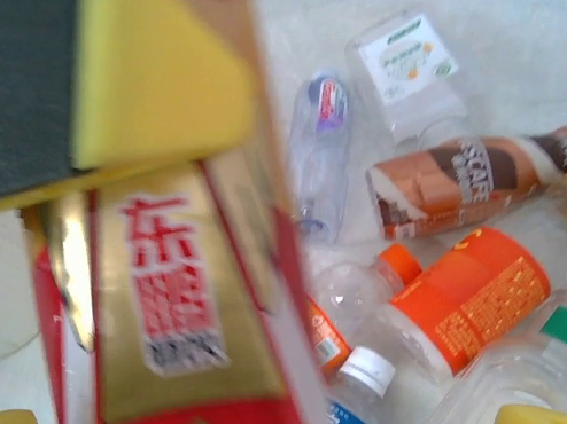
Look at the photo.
1. Camera distance of the bottle located at (323, 119) in cm? Format: JSON
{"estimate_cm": 38.7}
2. Can you estimate how wide the bottle located at (323, 119) actually is in cm? Format: JSON
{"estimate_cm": 5.0}
